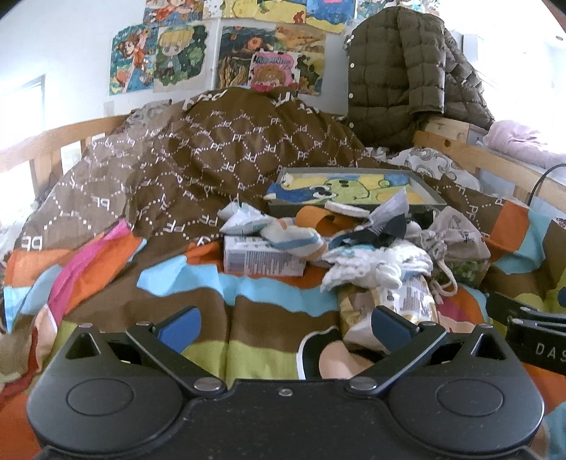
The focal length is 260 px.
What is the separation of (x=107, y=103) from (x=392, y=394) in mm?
1509

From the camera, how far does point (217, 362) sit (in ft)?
0.60

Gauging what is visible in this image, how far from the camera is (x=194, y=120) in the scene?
2.373ft

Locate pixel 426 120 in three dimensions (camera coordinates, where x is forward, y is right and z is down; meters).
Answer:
(0.790, 0.512, -0.452)

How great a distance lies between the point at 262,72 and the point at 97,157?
935 millimetres

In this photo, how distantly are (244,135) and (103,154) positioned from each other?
386mm

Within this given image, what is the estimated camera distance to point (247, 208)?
0.41m

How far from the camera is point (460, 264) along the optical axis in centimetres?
34.6

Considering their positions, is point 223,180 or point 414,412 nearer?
point 414,412

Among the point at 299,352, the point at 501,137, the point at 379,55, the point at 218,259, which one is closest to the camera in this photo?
the point at 299,352

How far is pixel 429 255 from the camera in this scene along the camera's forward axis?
299 millimetres

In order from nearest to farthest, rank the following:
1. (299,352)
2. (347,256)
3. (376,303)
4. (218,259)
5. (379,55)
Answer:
(299,352) → (376,303) → (347,256) → (218,259) → (379,55)

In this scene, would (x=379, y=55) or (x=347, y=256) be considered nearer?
(x=347, y=256)

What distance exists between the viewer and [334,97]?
47.42 inches

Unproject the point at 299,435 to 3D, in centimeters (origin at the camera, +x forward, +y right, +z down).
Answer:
(4.3, 0.3, 3.8)

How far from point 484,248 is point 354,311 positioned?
0.24 m

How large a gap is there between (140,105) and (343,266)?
4.220ft

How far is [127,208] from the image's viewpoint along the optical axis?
0.35m

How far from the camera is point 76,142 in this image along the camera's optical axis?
573mm

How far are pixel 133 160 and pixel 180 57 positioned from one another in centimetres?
87.0

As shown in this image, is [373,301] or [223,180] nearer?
[373,301]

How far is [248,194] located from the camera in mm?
579

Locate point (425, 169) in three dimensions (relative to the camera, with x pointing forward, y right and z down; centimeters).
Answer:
(67.9, 40.8, -21.9)
